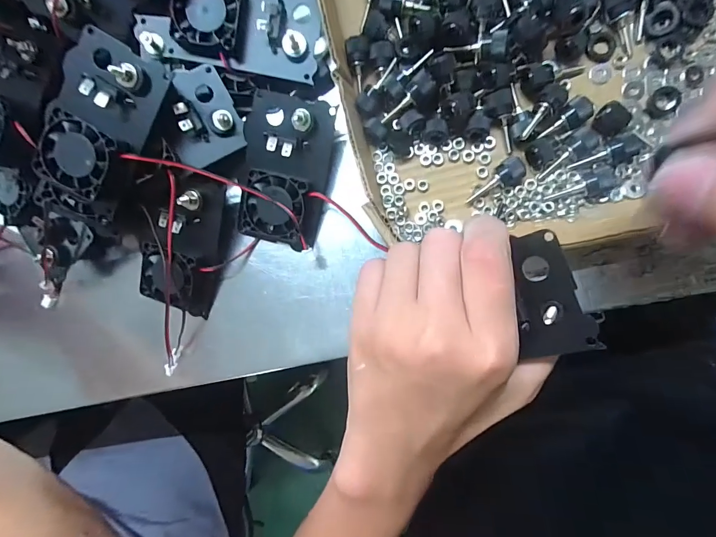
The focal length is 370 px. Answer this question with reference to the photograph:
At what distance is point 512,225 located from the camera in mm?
225

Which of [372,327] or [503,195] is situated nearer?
[372,327]

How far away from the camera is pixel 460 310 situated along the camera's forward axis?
152mm

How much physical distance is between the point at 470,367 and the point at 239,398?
1.691 ft

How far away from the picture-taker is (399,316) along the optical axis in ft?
0.526

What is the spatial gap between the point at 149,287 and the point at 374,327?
17.1cm

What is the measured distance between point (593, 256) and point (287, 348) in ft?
0.676

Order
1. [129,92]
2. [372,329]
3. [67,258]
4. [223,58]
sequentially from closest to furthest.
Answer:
1. [372,329]
2. [129,92]
3. [223,58]
4. [67,258]

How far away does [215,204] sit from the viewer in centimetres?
23.7

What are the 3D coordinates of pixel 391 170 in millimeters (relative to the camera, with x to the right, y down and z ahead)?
(21, -62, 236)

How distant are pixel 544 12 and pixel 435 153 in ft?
0.296

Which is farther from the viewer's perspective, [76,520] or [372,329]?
[76,520]

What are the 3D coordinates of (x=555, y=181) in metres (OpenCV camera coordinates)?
(0.117, -0.052, 0.222)

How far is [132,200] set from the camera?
228 mm

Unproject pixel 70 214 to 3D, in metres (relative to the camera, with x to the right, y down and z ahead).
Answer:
(-0.178, -0.034, 0.232)

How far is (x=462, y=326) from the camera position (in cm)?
15.0

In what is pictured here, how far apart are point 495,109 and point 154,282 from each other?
0.792 ft

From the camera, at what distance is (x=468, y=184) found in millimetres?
231

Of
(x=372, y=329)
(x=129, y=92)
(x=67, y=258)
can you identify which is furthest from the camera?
(x=67, y=258)

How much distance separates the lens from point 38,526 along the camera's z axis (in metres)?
0.198

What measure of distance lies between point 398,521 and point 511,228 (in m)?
0.174

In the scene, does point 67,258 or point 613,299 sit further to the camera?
point 67,258

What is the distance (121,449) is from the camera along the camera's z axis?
1.677 ft
